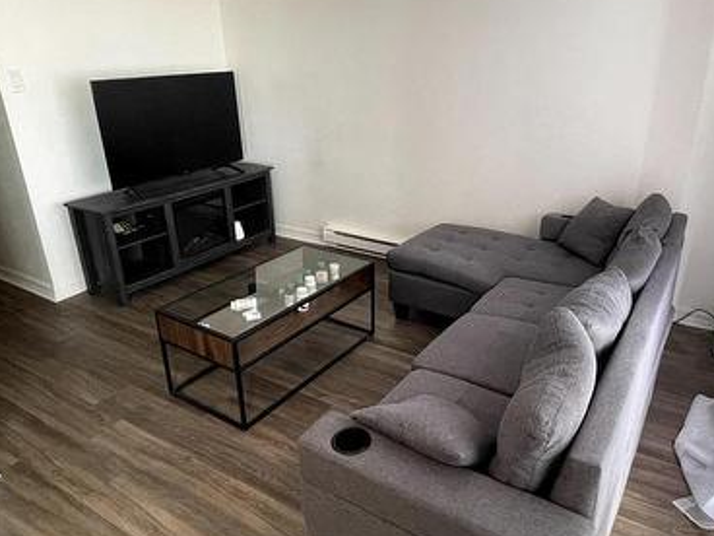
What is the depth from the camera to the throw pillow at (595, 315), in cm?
168.8
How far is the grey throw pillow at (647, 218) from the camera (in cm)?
268.8
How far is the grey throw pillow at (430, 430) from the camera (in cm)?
142.3
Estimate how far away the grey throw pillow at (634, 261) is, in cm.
215.0
